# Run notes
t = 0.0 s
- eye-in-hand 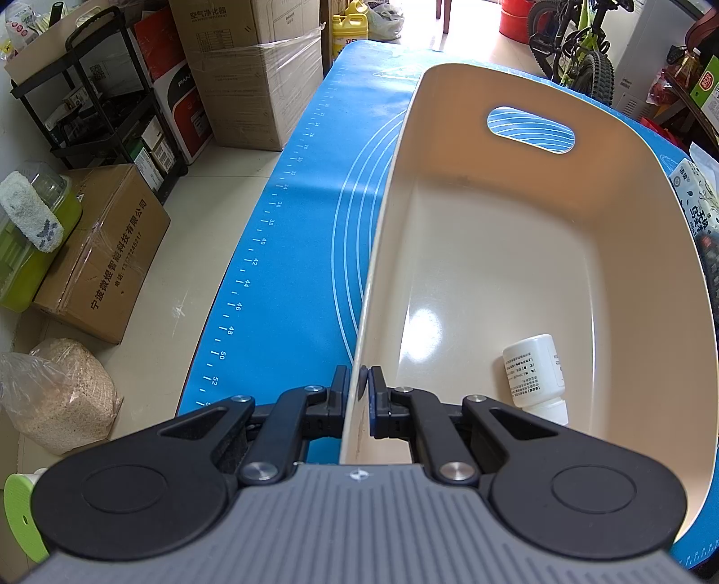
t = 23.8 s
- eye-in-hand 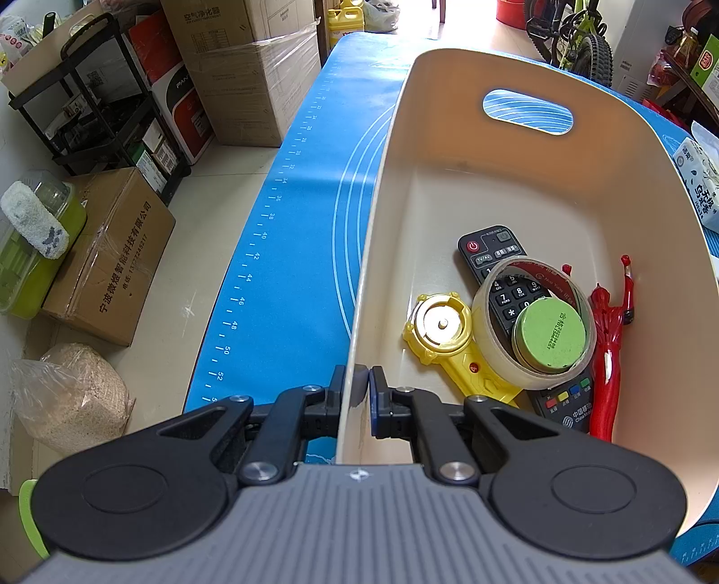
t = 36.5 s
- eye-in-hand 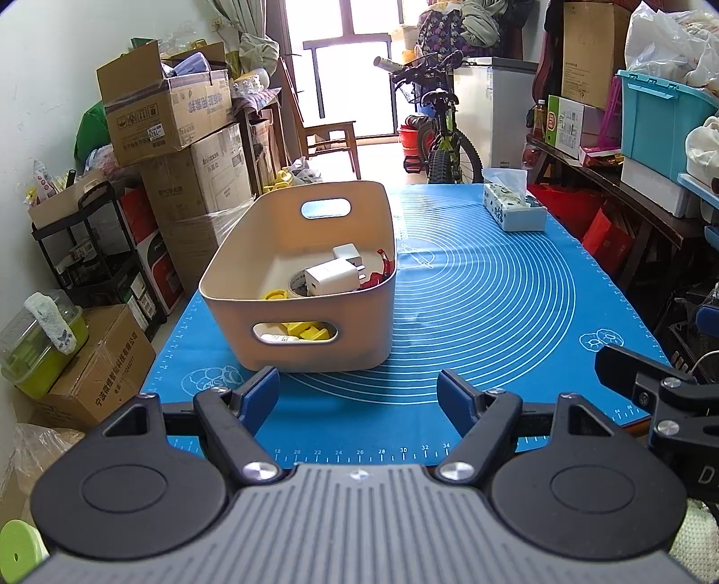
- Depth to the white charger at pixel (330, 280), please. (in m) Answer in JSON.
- {"result_m": 0.380}
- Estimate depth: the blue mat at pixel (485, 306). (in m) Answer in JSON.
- {"result_m": 0.429}
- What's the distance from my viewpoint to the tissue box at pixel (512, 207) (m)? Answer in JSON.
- {"result_m": 0.556}
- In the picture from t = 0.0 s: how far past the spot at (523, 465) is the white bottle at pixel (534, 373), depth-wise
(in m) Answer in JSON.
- {"result_m": 0.137}
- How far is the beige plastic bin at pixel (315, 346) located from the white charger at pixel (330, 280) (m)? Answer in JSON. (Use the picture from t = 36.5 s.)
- {"result_m": 0.086}
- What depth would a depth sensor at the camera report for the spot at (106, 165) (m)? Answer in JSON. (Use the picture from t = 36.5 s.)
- {"result_m": 0.912}
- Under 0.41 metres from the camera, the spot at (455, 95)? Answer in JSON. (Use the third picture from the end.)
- {"result": true}
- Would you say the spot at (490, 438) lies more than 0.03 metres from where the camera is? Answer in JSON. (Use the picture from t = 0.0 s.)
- {"result": true}
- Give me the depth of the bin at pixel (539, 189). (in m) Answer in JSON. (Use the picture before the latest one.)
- {"result_m": 0.270}
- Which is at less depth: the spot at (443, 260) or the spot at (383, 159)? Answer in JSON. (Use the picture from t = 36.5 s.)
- {"result": "spot at (443, 260)"}
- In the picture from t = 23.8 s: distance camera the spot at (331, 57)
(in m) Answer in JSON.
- {"result_m": 0.387}
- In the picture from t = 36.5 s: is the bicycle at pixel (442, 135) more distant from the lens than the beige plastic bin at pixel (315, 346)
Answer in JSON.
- {"result": true}
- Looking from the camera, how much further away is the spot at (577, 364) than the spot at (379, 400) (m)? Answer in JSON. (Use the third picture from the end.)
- {"result_m": 0.117}
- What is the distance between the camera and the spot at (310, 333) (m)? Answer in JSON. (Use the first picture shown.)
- {"result_m": 0.235}
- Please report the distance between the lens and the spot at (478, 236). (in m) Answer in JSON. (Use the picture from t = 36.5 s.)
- {"result_m": 0.577}
